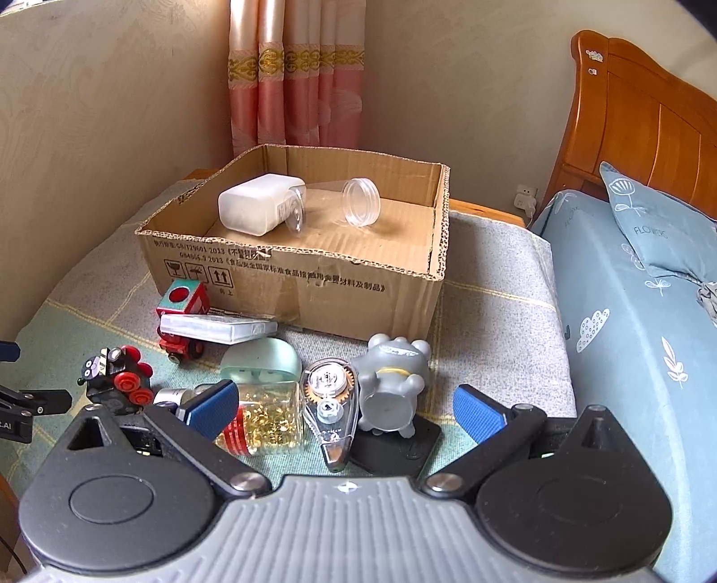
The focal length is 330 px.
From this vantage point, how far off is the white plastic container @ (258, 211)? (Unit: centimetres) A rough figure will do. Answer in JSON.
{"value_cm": 31}

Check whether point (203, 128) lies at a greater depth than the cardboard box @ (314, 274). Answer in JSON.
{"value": true}

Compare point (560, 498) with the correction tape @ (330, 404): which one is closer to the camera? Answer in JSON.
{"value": "point (560, 498)"}

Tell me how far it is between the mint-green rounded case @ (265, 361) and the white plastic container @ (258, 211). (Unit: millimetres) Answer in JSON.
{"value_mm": 161}

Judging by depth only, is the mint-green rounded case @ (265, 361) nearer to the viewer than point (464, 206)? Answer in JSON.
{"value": true}

